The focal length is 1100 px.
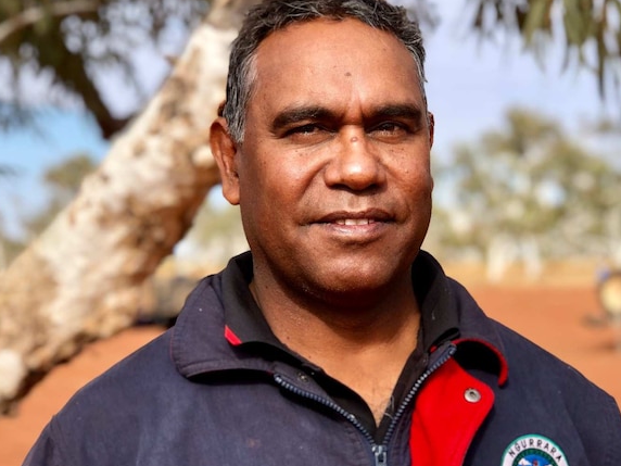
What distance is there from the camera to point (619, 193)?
59292 mm

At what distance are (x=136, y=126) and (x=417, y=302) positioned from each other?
7.87 ft

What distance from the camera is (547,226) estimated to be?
5598 cm

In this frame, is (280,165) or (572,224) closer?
(280,165)

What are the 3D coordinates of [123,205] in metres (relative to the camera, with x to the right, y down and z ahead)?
(-0.72, -0.10, 4.25)

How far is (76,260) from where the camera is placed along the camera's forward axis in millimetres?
4335

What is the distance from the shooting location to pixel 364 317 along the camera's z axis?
1972mm

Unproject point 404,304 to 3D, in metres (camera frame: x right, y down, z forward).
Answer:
(0.17, 0.13, 2.05)

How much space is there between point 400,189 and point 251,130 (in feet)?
0.96

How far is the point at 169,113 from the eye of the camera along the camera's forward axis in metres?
4.14

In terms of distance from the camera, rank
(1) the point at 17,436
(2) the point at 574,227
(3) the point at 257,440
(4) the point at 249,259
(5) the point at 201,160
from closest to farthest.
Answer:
(3) the point at 257,440
(4) the point at 249,259
(5) the point at 201,160
(1) the point at 17,436
(2) the point at 574,227

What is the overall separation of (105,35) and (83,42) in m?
0.18

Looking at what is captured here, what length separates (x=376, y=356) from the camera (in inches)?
78.6

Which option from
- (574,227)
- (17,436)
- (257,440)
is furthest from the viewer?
(574,227)

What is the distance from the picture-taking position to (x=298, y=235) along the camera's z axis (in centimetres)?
189

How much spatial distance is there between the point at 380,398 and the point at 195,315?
358 mm

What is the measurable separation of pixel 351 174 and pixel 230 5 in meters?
2.34

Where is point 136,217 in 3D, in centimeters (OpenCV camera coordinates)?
(-67, -6, 428)

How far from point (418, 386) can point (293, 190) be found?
0.39 metres

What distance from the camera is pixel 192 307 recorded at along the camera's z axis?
1.99 meters

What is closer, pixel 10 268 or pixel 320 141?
pixel 320 141

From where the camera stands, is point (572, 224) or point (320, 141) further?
point (572, 224)

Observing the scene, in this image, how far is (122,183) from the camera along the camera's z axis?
422cm
